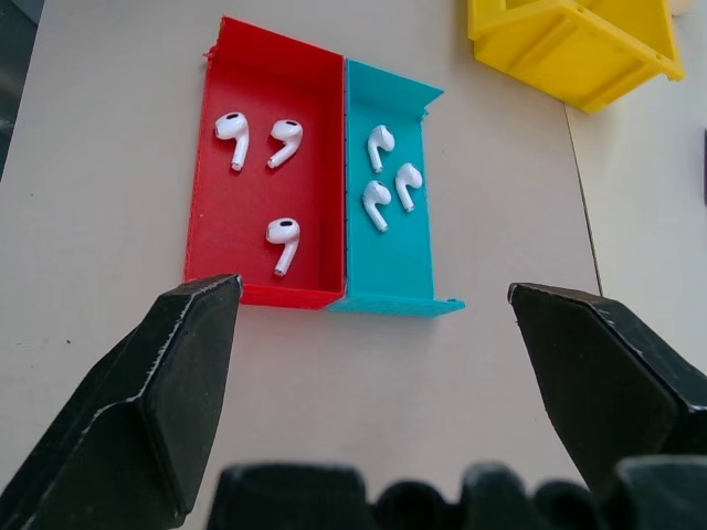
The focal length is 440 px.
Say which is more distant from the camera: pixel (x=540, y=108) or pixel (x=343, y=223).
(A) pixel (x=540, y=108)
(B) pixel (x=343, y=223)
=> (A)
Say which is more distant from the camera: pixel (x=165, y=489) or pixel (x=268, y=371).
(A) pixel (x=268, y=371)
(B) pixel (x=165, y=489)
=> (A)
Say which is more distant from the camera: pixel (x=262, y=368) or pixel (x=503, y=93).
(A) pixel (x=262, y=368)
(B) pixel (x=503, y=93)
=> (B)
